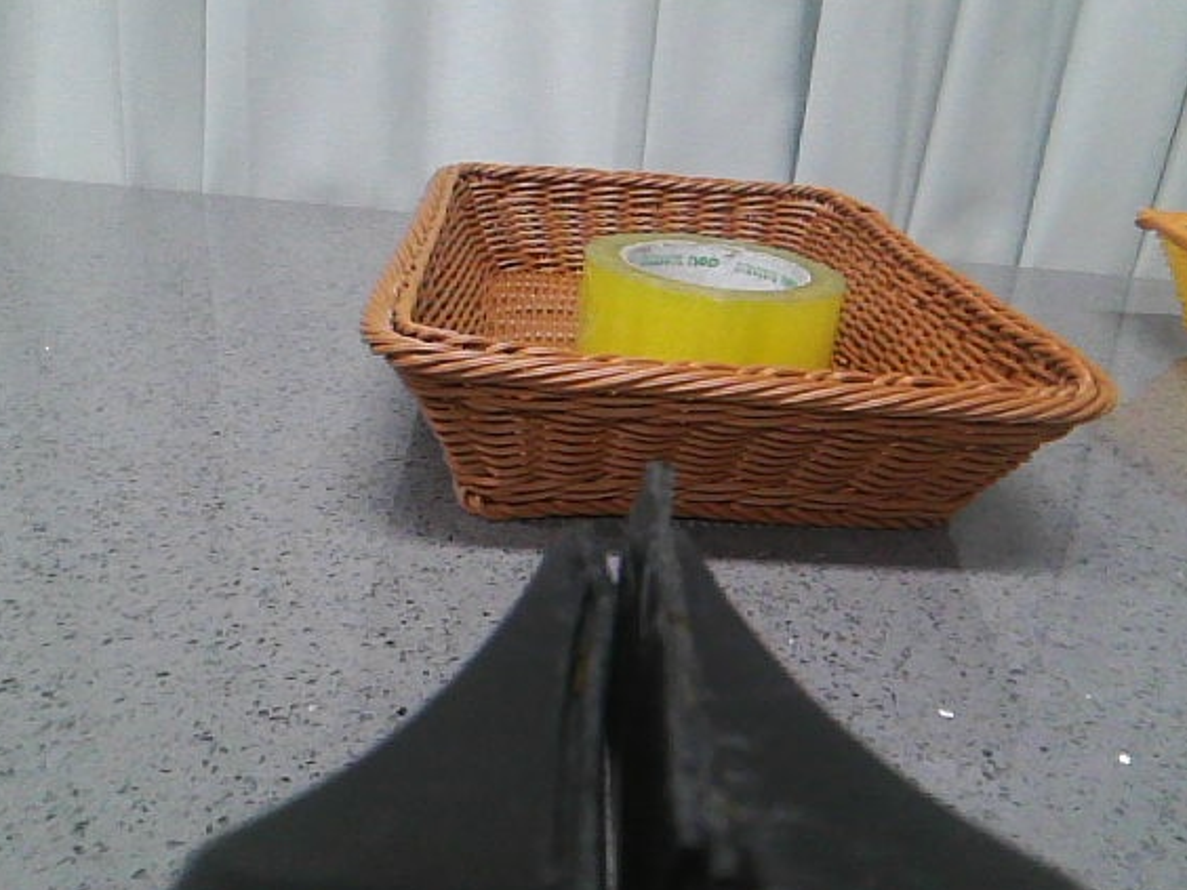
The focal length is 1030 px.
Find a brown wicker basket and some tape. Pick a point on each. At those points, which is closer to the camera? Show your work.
Brown wicker basket: pixel (946, 388), depth: about 30.9 cm
Tape: pixel (674, 297), depth: about 38.7 cm
Comparison: 30.9 < 38.7
Closer: brown wicker basket
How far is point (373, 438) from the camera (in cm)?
39.0
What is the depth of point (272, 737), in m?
0.24
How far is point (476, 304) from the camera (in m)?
0.50
